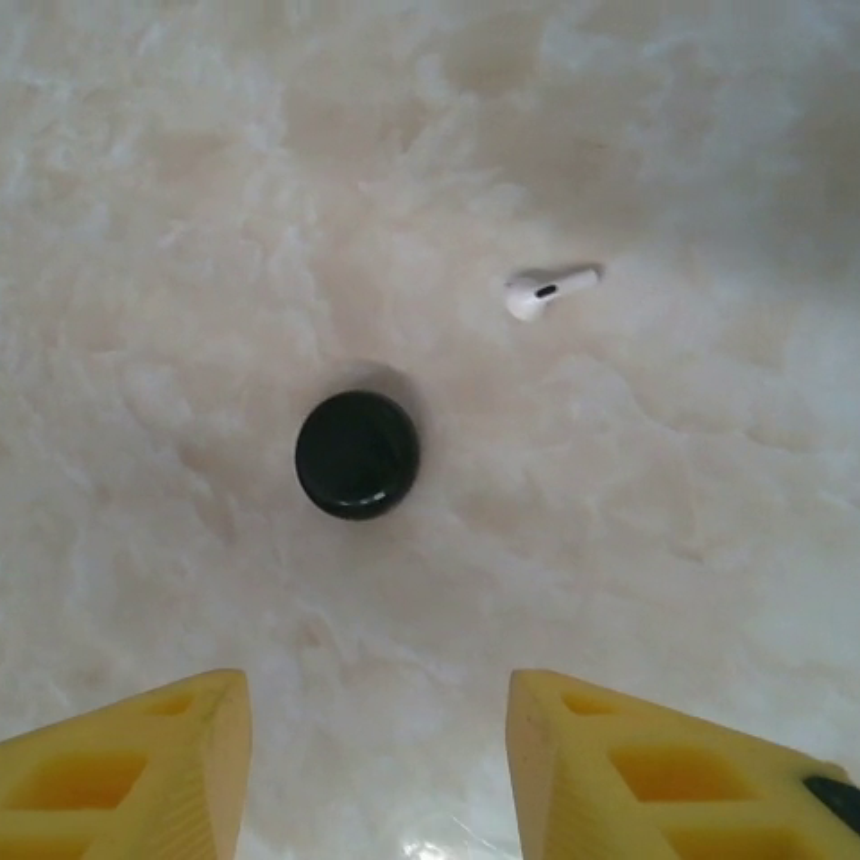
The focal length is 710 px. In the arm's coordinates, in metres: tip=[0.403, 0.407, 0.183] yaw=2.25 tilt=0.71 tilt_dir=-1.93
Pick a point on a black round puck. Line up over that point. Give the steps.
Black round puck: at (359, 454)
Going straight down, the gripper lands at: (565, 601)
Gap right in the picture ≈ -0.070 m
Gap up in the picture ≈ 0.052 m
Picture right, in the arm's axes = (cos(yaw), sin(yaw)) = (cos(2.25), sin(2.25)) = (-0.628, 0.778)
Picture up, in the arm's axes = (-sin(yaw), cos(yaw)) = (-0.778, -0.628)
Move = gap right · picture right + gap up · picture up = -0.070 · (-0.628, 0.778) + 0.052 · (-0.778, -0.628) = (0.004, -0.087) m
New position = tip + move = (0.403, 0.407) + (0.004, -0.087) = (0.407, 0.320) m
Distance to move = √(0.004² + (-0.087)²) = 0.087 m
Already lined up (within 0.02 m)? 0.087 ≥ 0.02, so no
